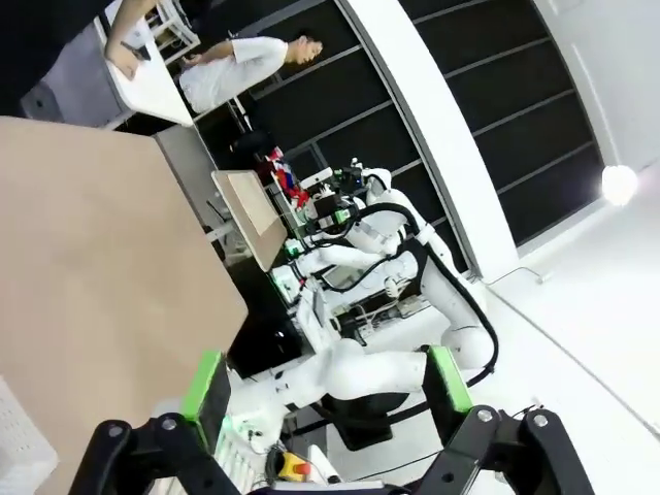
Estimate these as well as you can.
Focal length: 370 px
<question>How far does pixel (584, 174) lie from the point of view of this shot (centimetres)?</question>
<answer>The camera is separated from pixel (584, 174) by 456.1 centimetres.</answer>
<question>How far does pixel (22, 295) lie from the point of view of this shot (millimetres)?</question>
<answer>From where the picture was taken, pixel (22, 295) is about 345 millimetres away.</answer>
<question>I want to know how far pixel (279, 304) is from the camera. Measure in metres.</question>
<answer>The depth of pixel (279, 304) is 2.240 metres.</answer>
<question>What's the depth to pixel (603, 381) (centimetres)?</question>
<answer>The distance between the lens and pixel (603, 381) is 228.0 centimetres.</answer>
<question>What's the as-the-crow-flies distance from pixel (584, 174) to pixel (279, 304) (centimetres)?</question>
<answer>As the crow flies, pixel (584, 174) to pixel (279, 304) is 492.7 centimetres.</answer>
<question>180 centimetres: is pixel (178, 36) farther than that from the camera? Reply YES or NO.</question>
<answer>YES.</answer>
